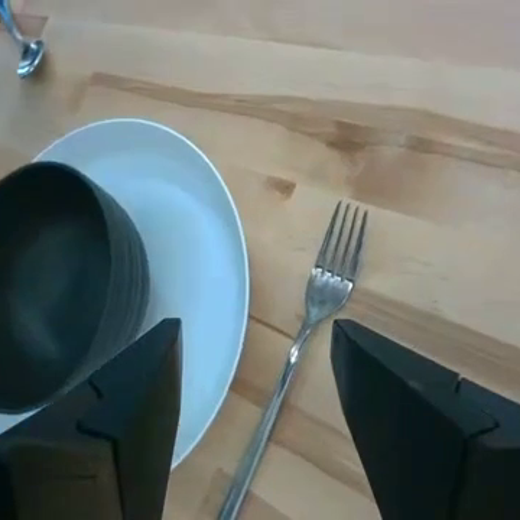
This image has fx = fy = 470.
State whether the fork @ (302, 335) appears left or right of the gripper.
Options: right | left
right
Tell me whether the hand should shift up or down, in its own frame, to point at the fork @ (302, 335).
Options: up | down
down
